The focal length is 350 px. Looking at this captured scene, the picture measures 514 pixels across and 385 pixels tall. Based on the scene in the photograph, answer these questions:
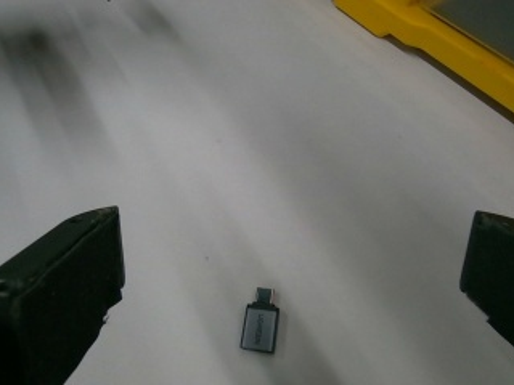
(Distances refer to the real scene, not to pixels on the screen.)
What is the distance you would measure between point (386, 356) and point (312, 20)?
0.233 metres

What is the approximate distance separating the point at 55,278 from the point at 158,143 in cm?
16.2

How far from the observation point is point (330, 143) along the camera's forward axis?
0.202 m

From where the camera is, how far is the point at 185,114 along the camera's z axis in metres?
0.225

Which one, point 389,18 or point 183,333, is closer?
point 183,333

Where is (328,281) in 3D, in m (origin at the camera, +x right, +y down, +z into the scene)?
(0.033, 0.041, 0.161)

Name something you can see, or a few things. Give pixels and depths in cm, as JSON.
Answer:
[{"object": "small grey USB adapter", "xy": [260, 328], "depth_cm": 14.7}]

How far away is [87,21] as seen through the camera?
0.958ft

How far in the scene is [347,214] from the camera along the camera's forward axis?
178 mm

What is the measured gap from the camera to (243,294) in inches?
6.39

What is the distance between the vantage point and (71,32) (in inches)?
11.25

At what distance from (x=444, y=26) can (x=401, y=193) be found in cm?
11.1

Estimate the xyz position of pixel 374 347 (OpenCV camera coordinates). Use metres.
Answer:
(0.049, 0.065, 0.146)

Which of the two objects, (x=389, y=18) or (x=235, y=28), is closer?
(x=389, y=18)

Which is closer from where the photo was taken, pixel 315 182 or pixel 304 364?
pixel 304 364

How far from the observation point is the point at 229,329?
0.508ft

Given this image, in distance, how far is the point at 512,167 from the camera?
0.600 feet

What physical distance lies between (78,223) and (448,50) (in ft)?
0.725
